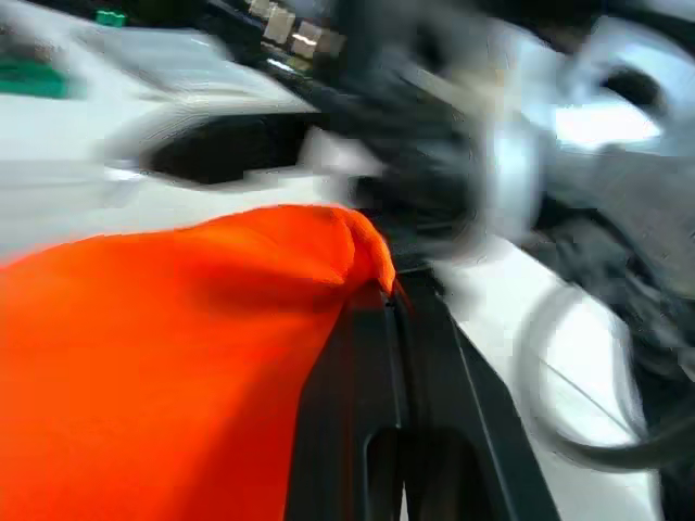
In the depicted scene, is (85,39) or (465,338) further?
(85,39)

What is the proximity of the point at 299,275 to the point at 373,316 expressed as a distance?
1.21 inches

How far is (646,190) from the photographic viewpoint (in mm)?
148

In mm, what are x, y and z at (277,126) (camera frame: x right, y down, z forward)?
(-22, -45, 140)

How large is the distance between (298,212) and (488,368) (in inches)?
2.38

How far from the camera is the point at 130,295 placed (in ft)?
0.334

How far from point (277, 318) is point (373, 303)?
0.101ft

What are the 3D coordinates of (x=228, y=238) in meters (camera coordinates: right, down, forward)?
(-0.029, -0.006, 0.107)

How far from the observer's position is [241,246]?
10.5 cm

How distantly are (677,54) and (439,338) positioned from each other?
0.139 m

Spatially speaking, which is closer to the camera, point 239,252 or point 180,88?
point 239,252

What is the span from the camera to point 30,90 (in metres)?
0.324

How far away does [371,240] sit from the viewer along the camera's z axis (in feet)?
0.300

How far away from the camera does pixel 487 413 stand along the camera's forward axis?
0.060m

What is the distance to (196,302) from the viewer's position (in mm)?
102

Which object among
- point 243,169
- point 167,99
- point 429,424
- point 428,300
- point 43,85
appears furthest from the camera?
point 167,99

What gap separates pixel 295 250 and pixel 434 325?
0.043 meters

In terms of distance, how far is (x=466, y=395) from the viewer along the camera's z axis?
6.1cm

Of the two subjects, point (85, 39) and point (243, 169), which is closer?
point (243, 169)

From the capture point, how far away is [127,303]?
10.1cm

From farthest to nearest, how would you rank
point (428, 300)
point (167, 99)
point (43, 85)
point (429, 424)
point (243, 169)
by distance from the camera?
point (167, 99) → point (43, 85) → point (243, 169) → point (428, 300) → point (429, 424)

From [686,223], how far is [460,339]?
123 millimetres

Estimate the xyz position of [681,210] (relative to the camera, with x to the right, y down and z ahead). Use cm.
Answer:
(11.4, -1.8, 14.3)
